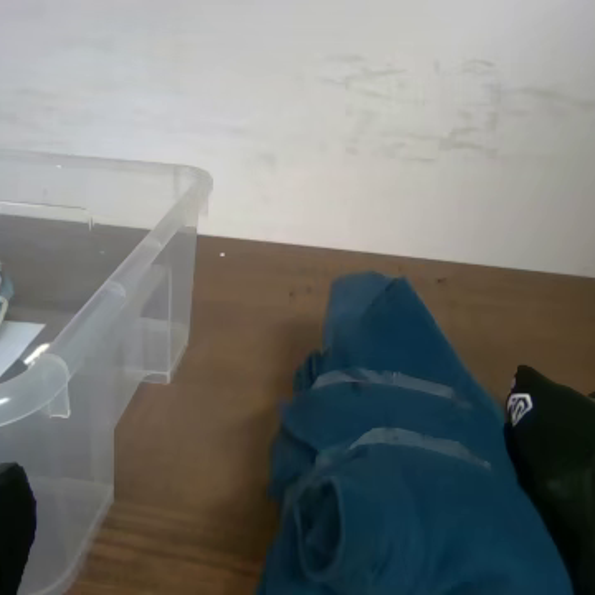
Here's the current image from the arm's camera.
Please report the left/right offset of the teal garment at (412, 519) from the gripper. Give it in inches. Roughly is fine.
2 inches to the right
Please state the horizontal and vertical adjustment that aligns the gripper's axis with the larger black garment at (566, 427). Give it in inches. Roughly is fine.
6 inches to the right, 5 inches down
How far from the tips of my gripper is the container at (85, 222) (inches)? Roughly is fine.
15 inches
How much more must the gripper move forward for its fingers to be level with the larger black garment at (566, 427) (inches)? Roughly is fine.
7 inches
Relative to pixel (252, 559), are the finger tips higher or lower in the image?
higher
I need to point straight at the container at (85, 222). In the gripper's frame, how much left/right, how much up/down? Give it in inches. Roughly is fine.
6 inches to the left, 2 inches down
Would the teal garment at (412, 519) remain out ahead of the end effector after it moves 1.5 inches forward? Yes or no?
yes
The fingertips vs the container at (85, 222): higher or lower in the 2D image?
lower
